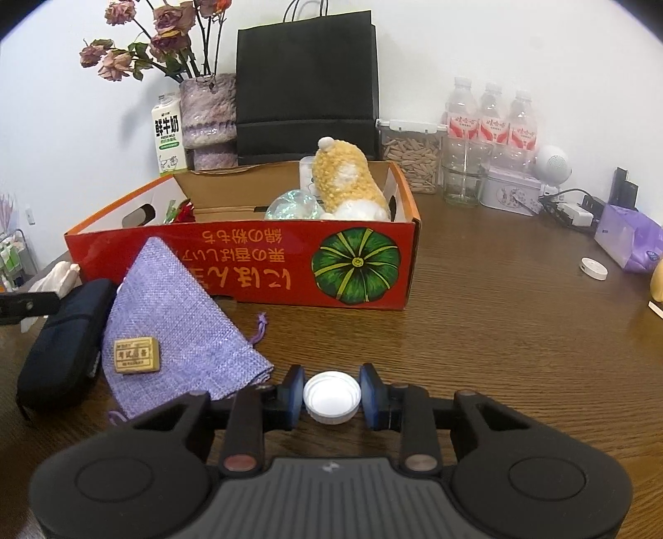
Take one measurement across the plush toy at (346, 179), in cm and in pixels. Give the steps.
Actual size ≈ 5.2 cm
Opposite edges: (316, 186), (371, 175)
Apparent size = sqrt((371 - 316)^2 + (186 - 175)^2) = 56 px
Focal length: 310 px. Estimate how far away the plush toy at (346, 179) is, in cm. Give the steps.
Distance from the camera = focal length * actual size / apparent size = 310 * 5.2 / 56 = 28.8 cm
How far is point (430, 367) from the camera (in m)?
0.18
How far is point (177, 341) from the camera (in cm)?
18.6
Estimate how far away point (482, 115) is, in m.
0.45
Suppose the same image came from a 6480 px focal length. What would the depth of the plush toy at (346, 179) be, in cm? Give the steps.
Distance from the camera = focal length * actual size / apparent size = 6480 * 5.2 / 56 = 601.7 cm
